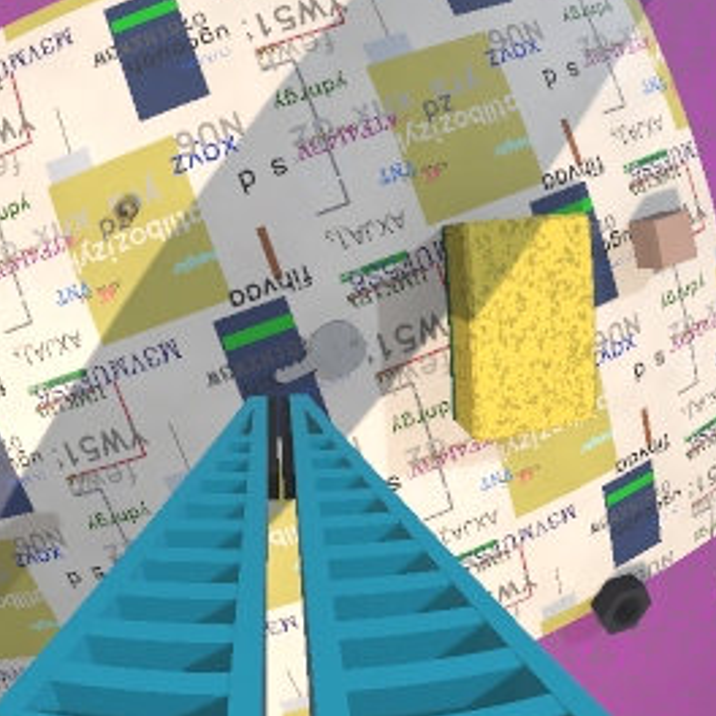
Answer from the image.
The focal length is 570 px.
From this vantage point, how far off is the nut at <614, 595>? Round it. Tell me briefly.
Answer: 30 cm.
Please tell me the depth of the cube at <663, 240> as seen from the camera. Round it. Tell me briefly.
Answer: Roughly 25 cm.
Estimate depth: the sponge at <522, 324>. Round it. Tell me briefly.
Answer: 24 cm or so.
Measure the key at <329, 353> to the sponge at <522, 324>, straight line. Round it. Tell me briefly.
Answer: Close to 9 cm.
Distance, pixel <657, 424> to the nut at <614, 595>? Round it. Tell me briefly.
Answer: Roughly 10 cm.
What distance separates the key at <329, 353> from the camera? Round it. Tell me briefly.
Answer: Approximately 26 cm.
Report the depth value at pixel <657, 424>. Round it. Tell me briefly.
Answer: Its depth is about 30 cm.
